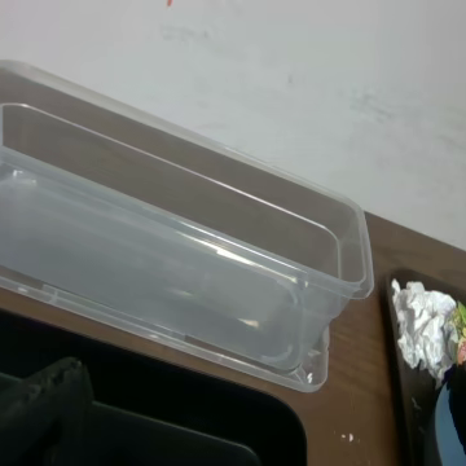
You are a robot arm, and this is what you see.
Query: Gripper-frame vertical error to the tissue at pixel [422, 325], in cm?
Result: down by 17.2
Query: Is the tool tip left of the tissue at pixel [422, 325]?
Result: Yes
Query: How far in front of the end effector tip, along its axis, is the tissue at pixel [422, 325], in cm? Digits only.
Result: 23.8
